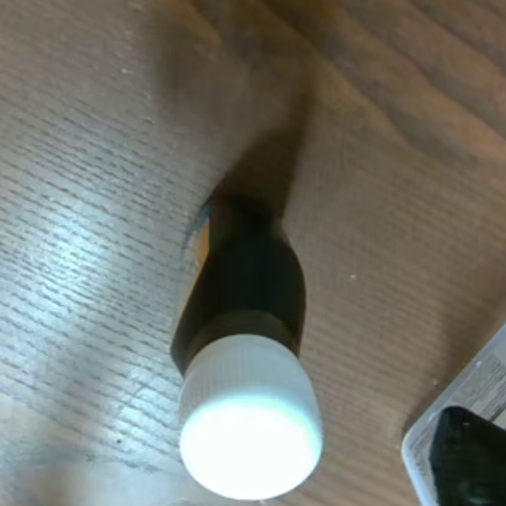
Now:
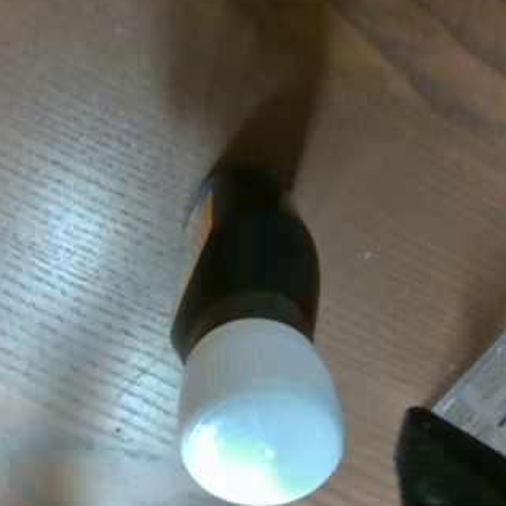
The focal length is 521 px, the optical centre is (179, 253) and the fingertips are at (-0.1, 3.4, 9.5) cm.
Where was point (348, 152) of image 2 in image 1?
[334, 182]
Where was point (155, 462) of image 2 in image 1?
[154, 472]
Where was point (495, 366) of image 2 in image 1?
[473, 380]
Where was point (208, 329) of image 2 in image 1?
[203, 344]
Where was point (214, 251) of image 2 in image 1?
[211, 273]
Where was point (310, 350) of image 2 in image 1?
[296, 365]
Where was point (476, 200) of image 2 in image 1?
[452, 226]
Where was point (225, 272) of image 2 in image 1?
[221, 292]
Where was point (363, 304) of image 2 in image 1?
[349, 322]
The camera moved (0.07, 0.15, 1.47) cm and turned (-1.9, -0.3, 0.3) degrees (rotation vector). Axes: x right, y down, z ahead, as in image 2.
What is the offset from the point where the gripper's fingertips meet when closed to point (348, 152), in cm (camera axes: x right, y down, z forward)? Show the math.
Same point in image 1: (334, 182)
Lens distortion: small
Corrected for the turn = (334, 182) rotated by (1.9, 0.3, -0.3) degrees = (337, 163)
Disparity in x = 337 − 348 = -11 px
Pixels from centre = 337 − 179 = 158 px
Depth = (focal length × move right − pixels from centre × move ahead) / disparity = (521 × 0.07 − 158 × 1.47) / (-11) = (36.47 − 232.26) / (-11) = -195.79 / (-11) = 17.8 cm
Right of the camera = (x − centre x) × depth / focal length = (348 − 179) × 17.8 / 521 = 5.8 cm
Down from the camera = (y − centre y) × depth / focal length = (152 − 253) × 17.8 / 521 = -3.5 cm
Offset = (right, down, depth) − fingertips = (5.8, -3.5, 17.8) − (-0.1, 3.4, 9.5) = (5.9, -6.9, 8.3) cm
Between the fingers? no
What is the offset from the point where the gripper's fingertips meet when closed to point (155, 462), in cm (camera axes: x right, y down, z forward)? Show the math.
Same point in image 1: (154, 472)
Lens distortion: small, but the shift is too small to rely on once the turn is undone
Estimated depth ≈ 23.8 cm
Right of the camera = (x − centre x) × depth / focal length = (155 − 179) × 23.8 / 521 = -1.1 cm
Down from the camera = (y − centre y) × depth / focal length = (462 − 253) × 23.8 / 521 = 9.5 cm
Offset = (right, down, depth) − fingertips = (-1.1, 9.5, 23.8) − (-0.1, 3.4, 9.5) = (-1.0, 6.1, 14.3) cm
Between the fingers? no
